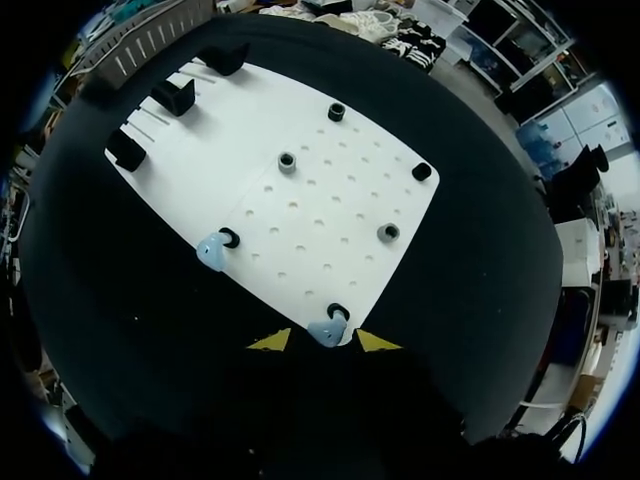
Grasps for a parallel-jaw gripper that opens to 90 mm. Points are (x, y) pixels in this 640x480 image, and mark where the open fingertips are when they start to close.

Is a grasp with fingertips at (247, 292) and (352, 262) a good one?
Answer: No

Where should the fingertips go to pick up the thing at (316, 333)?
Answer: [[313, 295], [345, 346]]

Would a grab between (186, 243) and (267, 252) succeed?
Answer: Yes

